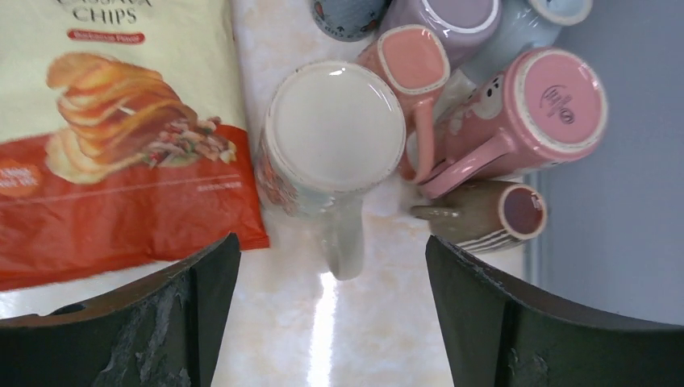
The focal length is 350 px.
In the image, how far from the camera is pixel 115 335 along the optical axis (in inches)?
2.60

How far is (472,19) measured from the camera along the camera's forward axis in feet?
0.890

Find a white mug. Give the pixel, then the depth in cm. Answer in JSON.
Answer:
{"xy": [335, 137], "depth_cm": 17.5}

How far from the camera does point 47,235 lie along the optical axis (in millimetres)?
243

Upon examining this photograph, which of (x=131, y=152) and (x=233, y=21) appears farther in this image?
(x=233, y=21)

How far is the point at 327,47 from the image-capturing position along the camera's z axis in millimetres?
336

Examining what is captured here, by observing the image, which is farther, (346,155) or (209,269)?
(346,155)

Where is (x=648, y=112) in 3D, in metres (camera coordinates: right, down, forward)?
(0.277, -0.075, 0.311)

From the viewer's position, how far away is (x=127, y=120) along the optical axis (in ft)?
0.850

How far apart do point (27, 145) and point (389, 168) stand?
10.05 inches

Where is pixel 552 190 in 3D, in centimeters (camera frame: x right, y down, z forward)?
(25.4, -0.6, 41.9)

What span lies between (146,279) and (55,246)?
21.1cm

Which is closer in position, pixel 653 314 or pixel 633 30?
pixel 653 314

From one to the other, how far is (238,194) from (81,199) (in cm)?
11.0

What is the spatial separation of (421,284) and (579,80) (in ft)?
0.672

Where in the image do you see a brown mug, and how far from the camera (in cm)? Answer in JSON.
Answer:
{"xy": [484, 214], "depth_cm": 26.1}

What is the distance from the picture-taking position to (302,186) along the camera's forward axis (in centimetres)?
17.3

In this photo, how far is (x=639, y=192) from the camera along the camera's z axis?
1.029ft

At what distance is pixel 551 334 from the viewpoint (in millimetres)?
63
